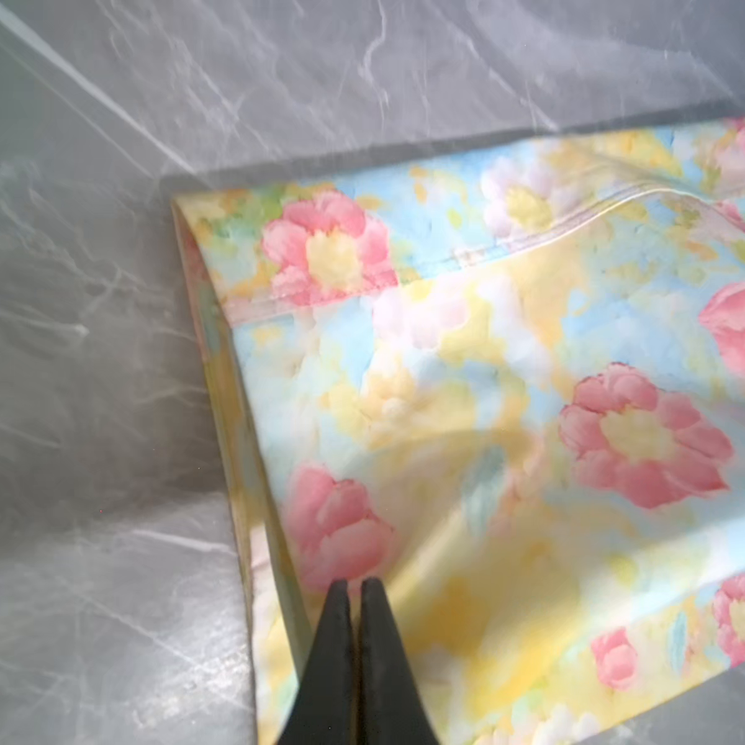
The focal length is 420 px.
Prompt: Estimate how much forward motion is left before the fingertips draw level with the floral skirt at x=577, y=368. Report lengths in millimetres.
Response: around 81 millimetres

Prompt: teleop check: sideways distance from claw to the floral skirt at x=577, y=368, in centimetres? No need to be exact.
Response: right by 9 centimetres

